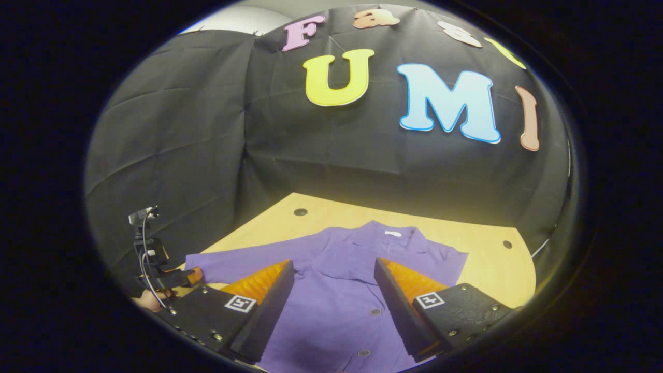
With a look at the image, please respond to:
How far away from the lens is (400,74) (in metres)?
0.405

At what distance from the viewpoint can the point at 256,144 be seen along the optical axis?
80.2 centimetres

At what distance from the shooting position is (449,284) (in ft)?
0.809

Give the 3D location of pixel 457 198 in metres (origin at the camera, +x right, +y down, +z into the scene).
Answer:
(0.442, 0.029, 0.469)

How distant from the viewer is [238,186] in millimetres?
873

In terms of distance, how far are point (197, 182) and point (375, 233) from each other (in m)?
0.955

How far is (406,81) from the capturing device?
1.334 ft

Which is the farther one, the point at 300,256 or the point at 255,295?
the point at 300,256

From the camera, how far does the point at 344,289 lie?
0.298 meters

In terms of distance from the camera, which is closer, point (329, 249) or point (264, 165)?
point (329, 249)

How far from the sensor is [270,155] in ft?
2.540

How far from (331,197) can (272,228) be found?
0.300m

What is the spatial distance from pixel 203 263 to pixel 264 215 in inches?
12.63

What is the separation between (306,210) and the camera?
64.0cm

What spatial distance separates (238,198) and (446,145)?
1.020 m

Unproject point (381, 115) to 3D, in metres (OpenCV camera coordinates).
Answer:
(0.168, -0.291, 0.502)

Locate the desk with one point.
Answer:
[487,264]

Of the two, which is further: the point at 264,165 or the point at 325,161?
the point at 264,165
